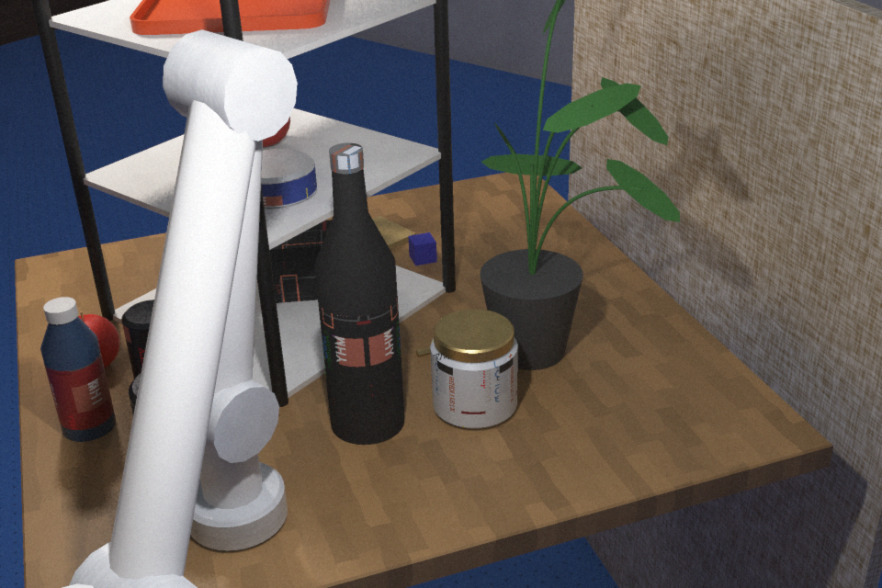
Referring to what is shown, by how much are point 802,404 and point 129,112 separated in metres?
3.172

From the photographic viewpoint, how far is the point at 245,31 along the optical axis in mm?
1051

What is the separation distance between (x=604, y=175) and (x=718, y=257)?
0.986 ft

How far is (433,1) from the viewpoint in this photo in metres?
1.139

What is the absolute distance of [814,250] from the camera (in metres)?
1.131

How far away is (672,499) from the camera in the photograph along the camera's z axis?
1.006 metres

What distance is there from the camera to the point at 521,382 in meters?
1.154

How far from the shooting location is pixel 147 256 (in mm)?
1429

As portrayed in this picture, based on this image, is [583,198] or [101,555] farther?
[583,198]

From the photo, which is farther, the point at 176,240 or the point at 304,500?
the point at 304,500

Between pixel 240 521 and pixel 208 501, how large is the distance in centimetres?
3.9

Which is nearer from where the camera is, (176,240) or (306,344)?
(176,240)

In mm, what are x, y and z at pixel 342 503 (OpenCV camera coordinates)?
(-92, 194, 997)

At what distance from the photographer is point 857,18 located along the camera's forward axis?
1000 mm

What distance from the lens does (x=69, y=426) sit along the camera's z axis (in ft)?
3.544

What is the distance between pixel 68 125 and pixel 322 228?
314 mm

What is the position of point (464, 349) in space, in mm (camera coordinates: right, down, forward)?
(23, 54, 1039)
